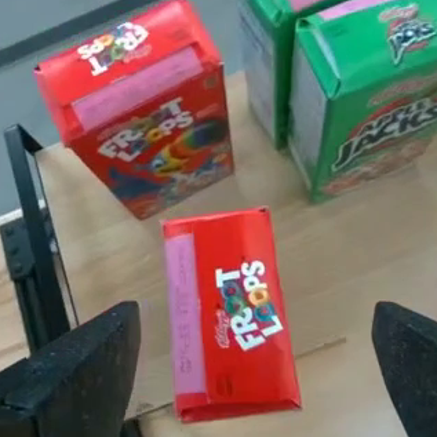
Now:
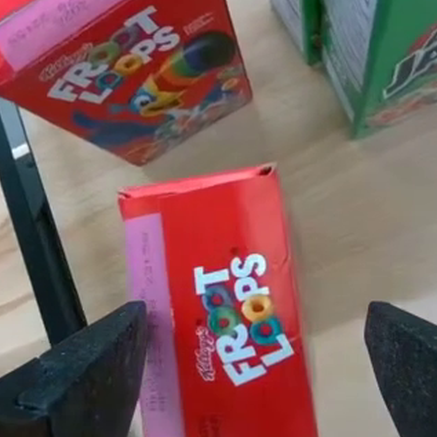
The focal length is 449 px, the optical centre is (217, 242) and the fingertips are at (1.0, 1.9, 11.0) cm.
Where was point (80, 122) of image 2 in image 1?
[112, 174]
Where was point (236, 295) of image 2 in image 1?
[245, 287]
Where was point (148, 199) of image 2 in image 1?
[184, 224]
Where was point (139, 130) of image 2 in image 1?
[150, 187]
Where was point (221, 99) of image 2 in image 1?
[211, 170]
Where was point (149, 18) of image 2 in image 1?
[177, 104]
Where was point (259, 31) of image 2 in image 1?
[240, 122]
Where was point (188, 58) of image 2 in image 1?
[195, 135]
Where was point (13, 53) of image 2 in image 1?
[86, 119]
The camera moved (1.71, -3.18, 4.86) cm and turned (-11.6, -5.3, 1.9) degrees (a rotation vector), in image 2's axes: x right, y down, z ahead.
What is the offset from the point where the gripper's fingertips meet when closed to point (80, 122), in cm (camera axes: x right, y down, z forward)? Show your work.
Same point in image 1: (112, 174)
Lens distortion: small
Without the rotation = (112, 174) rotated by (11.6, 5.3, -1.9) degrees = (147, 82)
Shift in x = 147 − 80 = 67 px
Pixels from centre = 147 − 217 = -70 px
Depth = (focal length × move right − pixels from centre × move ahead) / shift = (449 × 1.71 − (-70) × 4.86) / 67 = (767.79 − (-340.2)) / 67 = 1107.99 / 67 = 16.5 cm
Right of the camera = (x − centre x) × depth / focal length = (80 − 217) × 16.5 / 449 = -5.0 cm
Down from the camera = (y − centre y) × depth / focal length = (122 − 242) × 16.5 / 449 = -4.4 cm
Offset = (right, down, depth) − fingertips = (-5.0, -4.4, 16.5) − (1.0, 1.9, 11.0) = (-6.0, -6.3, 5.5) cm
Between the fingers? no
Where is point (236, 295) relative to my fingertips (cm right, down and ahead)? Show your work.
Same point in image 1: (245, 287)
Lens distortion: small
Without the rotation = (245, 287) rotated by (11.6, 5.3, -1.9) degrees = (287, 194)
Shift in y = 194 − 295 = -101 px
Pixels from centre = 194 − 242 = -48 px
Depth = (focal length × move down − pixels from centre × move ahead) / shift = (449 × (-3.18) − (-48) × 4.86) / (-101) = (-1427.82 − (-233.28)) / (-101) = -1194.54 / (-101) = 11.8 cm
Right of the camera = (x − centre x) × depth / focal length = (236 − 217) × 11.8 / 449 = 0.5 cm
Down from the camera = (y − centre y) × depth / focal length = (295 − 242) × 11.8 / 449 = 1.4 cm
Offset = (right, down, depth) − fingertips = (0.5, 1.4, 11.8) − (1.0, 1.9, 11.0) = (-0.5, -0.5, 0.8) cm
Between the fingers? maybe
